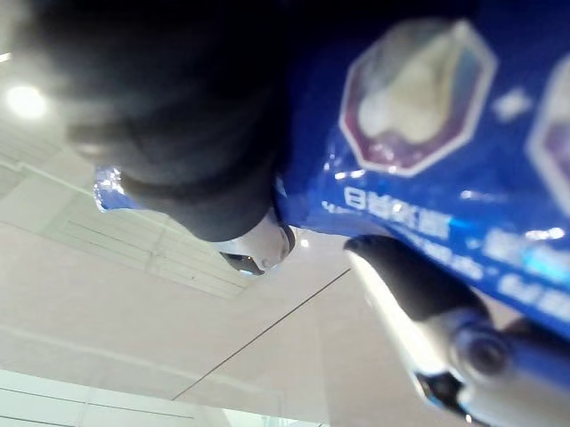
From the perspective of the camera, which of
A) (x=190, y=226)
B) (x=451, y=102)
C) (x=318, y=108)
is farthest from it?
(x=190, y=226)

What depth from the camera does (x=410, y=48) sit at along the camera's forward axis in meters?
0.05

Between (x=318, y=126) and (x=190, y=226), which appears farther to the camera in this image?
(x=190, y=226)

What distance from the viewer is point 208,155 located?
0.06 m

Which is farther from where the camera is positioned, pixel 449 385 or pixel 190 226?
pixel 190 226

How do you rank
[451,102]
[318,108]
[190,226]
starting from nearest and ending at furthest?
[451,102] < [318,108] < [190,226]

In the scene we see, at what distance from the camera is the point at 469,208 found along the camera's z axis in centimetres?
4.8

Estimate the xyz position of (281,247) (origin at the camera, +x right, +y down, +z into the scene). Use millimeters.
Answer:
(2, 9, 101)

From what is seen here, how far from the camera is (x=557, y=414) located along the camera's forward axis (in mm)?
51

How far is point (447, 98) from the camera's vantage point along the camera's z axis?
4.6 cm

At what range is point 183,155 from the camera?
2.46 inches

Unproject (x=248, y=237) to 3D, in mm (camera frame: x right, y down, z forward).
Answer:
(-10, 5, 93)

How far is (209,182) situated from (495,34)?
0.202 ft

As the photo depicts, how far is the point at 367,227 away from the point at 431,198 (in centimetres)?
1.9

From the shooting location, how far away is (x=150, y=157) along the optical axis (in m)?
0.06

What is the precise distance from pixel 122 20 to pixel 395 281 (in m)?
0.08

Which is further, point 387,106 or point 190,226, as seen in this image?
point 190,226

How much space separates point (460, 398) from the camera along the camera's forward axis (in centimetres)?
6.3

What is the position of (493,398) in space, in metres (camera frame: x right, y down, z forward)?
(0.049, 0.040, 0.060)

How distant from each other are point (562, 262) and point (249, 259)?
0.09m

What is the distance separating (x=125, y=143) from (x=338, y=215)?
5.4 cm

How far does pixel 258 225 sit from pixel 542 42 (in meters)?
0.07

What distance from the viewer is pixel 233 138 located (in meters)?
0.07
